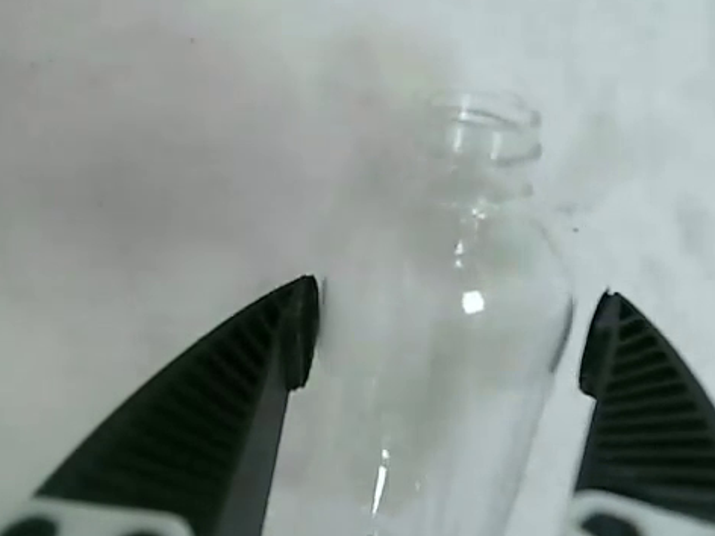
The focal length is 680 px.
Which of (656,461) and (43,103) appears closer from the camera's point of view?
(656,461)

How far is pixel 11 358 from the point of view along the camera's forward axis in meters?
0.16

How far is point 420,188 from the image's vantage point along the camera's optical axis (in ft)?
0.44

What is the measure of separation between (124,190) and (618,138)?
9.8 centimetres

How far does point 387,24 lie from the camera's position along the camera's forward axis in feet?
0.40

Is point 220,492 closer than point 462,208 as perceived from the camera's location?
Yes

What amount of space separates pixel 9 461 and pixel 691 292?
0.16 m

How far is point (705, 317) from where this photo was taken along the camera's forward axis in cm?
14.4

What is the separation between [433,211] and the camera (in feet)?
0.45

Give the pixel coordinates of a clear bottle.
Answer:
(485, 247)

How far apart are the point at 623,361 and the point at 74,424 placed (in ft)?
0.41

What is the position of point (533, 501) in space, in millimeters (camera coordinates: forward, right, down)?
(167, 42, 56)

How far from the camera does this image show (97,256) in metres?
0.15

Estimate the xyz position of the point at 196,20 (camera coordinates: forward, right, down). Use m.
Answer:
(0.122, -0.029, -0.045)

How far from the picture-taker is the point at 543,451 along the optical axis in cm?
16.0

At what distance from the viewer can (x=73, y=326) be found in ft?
0.51

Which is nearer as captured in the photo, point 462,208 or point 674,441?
point 674,441

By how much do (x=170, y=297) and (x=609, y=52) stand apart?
101 millimetres
